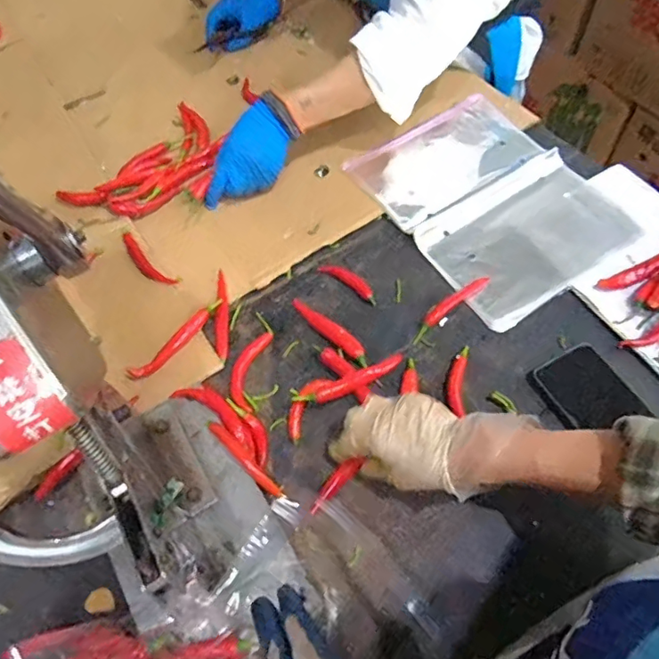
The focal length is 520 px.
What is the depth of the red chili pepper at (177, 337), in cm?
62.2
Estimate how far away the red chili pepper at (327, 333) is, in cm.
62.9
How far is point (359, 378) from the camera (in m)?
0.573
